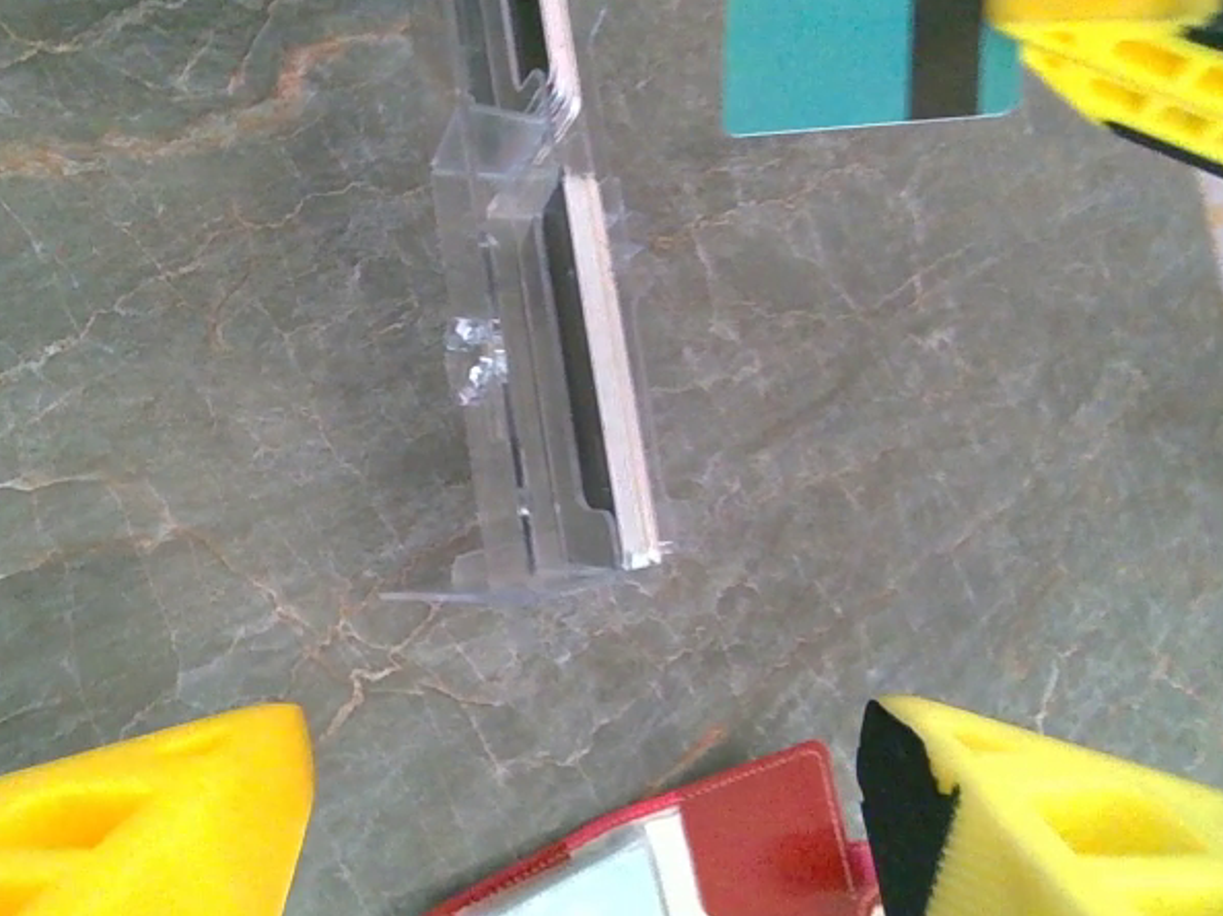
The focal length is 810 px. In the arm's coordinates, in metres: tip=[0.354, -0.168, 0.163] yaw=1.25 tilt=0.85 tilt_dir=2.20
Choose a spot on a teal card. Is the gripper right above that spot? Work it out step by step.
Teal card: pixel (853, 36)
Going straight down, the gripper lands at: (281, 669)
Gap right in the image ~ 0.065 m
Gap up in the image ~ 0.122 m
Image right, in the arm's axes = (cos(yaw), sin(yaw)) = (cos(1.25), sin(1.25)) = (0.315, 0.949)
Image up, in the arm's axes = (-sin(yaw), cos(yaw)) = (-0.949, 0.315)
Move = gap right * image right + gap up * image up = 0.065 * (0.315, 0.949) + 0.122 * (-0.949, 0.315) = (-0.095, 0.100) m
Goal = tip + move = (0.354, -0.168) + (-0.095, 0.100) = (0.259, -0.068) m
Distance to move = sqrt((-0.095)**2 + 0.100**2) = 0.138 m
Lined up (within 0.02 m)? 0.138 >= 0.02, so no
